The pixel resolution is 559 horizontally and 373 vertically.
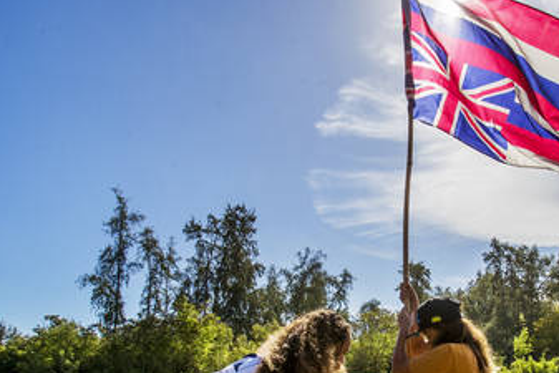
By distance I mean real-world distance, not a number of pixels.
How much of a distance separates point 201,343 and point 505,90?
972 inches

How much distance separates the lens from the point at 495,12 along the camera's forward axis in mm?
4803

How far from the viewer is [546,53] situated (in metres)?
4.59

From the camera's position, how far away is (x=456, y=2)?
490cm

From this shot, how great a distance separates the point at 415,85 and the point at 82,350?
2884cm

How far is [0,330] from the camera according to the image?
198 feet

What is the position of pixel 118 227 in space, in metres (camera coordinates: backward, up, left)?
(-45.53, -3.37, 11.73)

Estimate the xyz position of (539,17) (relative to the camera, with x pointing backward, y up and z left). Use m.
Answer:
(-4.66, 1.39, -2.15)

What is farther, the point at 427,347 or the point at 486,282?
the point at 486,282

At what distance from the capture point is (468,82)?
15.6 ft

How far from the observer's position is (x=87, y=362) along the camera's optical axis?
96.5 ft

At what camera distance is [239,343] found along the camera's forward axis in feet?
99.7

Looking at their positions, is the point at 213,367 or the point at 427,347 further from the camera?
the point at 213,367

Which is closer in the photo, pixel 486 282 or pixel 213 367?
pixel 213 367

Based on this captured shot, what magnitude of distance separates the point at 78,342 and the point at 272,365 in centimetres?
2992

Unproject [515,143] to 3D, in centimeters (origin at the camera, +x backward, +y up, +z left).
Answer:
(-466, 37, -199)

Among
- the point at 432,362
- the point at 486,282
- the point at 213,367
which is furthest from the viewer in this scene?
the point at 486,282

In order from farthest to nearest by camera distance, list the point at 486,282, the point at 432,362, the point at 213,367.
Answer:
the point at 486,282
the point at 213,367
the point at 432,362

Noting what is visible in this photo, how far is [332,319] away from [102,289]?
4384 cm

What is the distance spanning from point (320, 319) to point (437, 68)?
2.68 meters

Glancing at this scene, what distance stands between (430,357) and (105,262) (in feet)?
146

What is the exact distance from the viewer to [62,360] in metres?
29.0

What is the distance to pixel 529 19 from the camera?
469 cm
